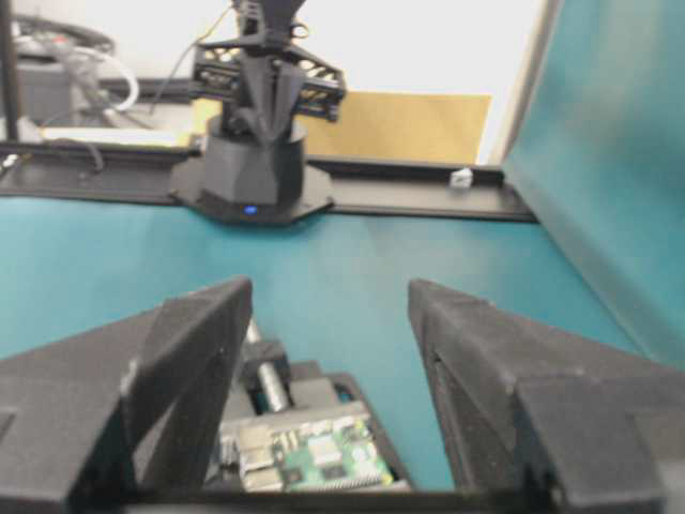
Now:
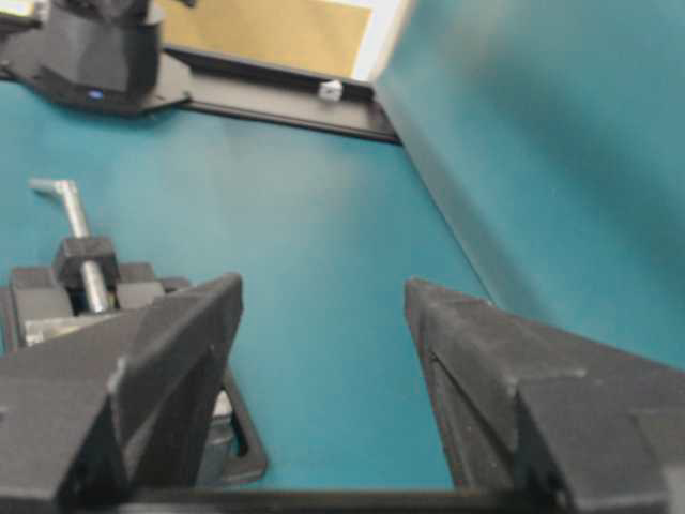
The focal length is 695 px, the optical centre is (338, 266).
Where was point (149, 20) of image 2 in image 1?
[293, 138]
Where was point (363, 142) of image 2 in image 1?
[500, 225]
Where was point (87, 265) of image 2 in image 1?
[263, 367]
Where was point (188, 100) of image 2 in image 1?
[332, 204]
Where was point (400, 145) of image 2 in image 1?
[537, 222]
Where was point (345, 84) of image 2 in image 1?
[474, 170]
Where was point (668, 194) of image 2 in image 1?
out of view
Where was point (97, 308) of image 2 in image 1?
[277, 407]
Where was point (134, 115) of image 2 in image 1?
[286, 224]
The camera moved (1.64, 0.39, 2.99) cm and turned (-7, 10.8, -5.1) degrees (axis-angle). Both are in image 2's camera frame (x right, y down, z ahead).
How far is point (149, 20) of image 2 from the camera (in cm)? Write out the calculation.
Match in image 1: (293, 138)
Lens distortion: small
Without the rotation = (293, 138) rotated by (7, -10.8, 5.1) degrees = (171, 33)
Shift in x = 171 - 149 = 22 px
Pixels from centre = 171 - 338 = -167 px
Depth = (focal length * move right - pixels from centre * move ahead) / shift = (695 * 1.64 - (-167) * 2.99) / 22 = (1139.8 - (-499.33)) / 22 = 1639.13 / 22 = 74.5 cm
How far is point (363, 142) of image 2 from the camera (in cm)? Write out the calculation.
Match in image 1: (500, 225)
Lens distortion: small
Without the rotation = (500, 225) rotated by (7, -10.8, 5.1) degrees = (374, 150)
Shift in x = 374 - 363 = 11 px
Pixels from centre = 374 - 338 = 36 px
Depth = (focal length * move right - pixels from centre * move ahead) / shift = (695 * 1.64 - 36 * 2.99) / 11 = (1139.8 - 107.64) / 11 = 1032.16 / 11 = 93.8 cm
